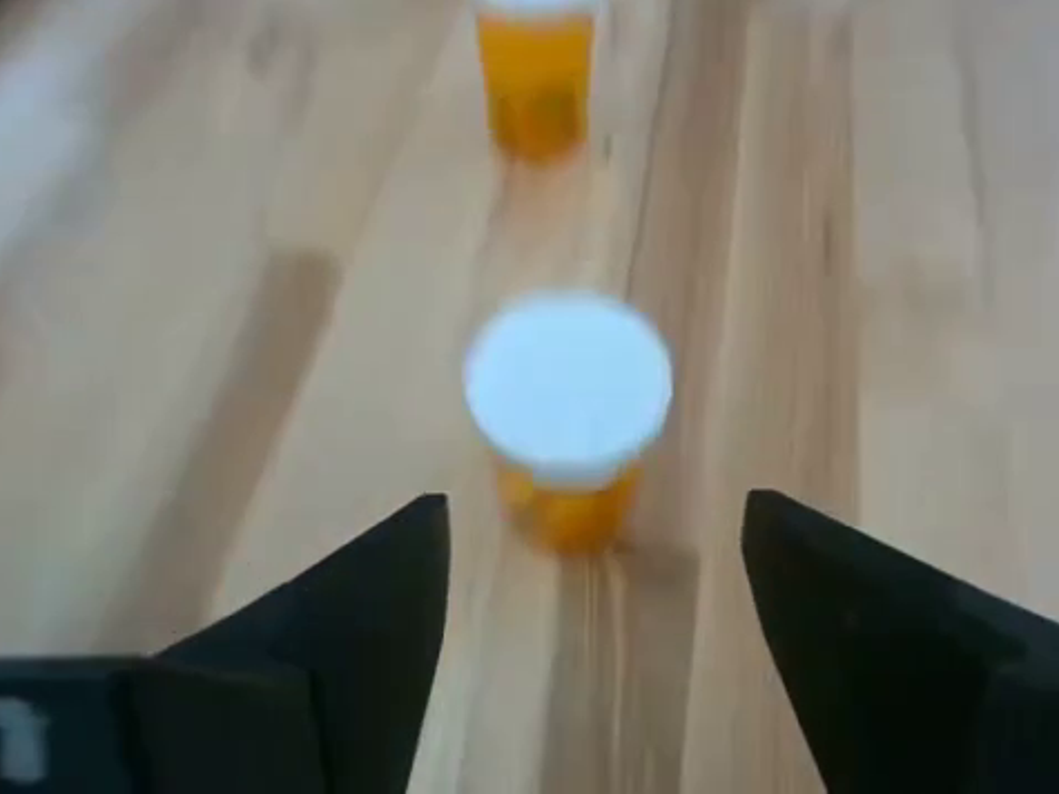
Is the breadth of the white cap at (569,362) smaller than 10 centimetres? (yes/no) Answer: Yes.
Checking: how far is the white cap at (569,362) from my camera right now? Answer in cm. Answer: 15.5
